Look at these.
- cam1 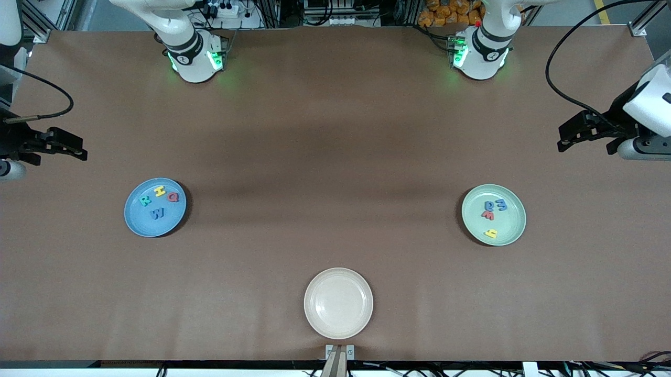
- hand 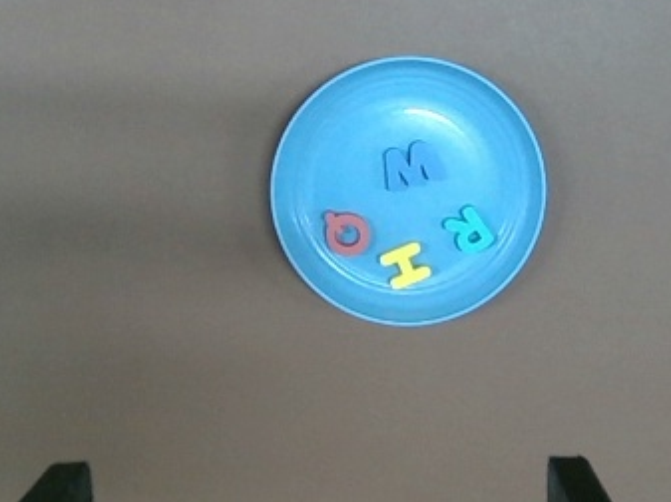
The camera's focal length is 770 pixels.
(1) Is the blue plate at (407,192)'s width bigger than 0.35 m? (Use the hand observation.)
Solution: Nope
